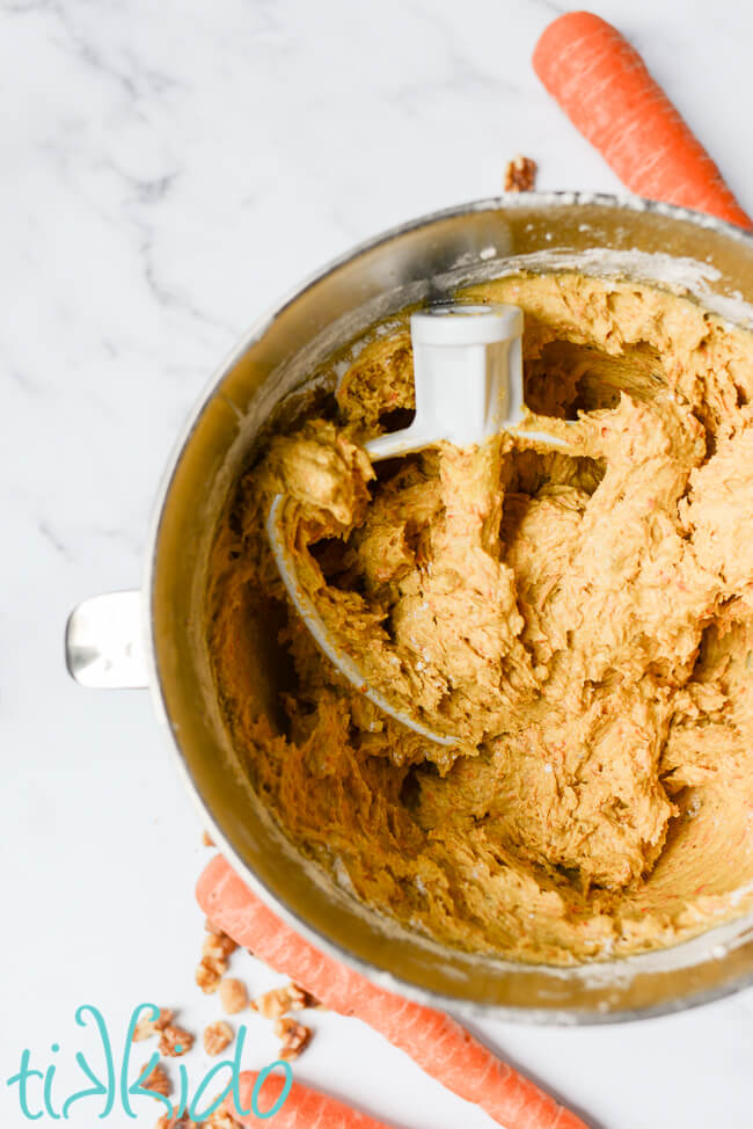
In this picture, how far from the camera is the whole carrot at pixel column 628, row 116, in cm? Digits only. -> 41.7
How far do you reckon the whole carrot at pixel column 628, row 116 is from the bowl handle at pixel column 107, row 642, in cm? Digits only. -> 25.2
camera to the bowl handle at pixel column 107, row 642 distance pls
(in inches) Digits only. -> 13.1
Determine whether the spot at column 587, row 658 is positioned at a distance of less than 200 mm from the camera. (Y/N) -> N.
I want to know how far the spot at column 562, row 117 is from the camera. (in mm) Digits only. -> 429
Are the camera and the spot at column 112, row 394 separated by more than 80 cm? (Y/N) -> N.
